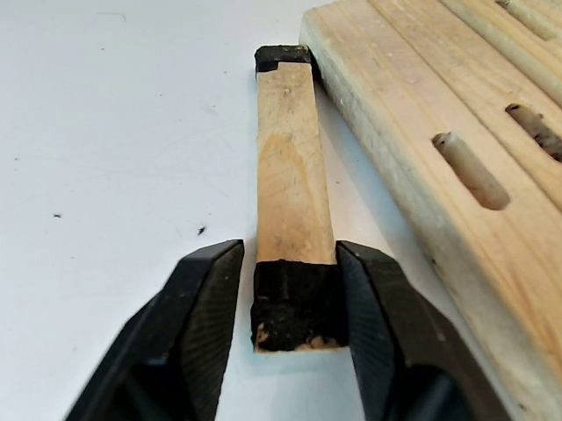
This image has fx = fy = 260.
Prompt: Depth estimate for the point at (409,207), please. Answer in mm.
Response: 93 millimeters.

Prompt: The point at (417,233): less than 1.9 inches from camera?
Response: No.

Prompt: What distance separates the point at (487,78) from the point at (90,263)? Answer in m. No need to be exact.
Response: 0.16 meters.

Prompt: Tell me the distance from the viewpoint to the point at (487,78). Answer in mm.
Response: 103 millimeters.

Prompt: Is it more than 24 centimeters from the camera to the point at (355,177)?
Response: No.

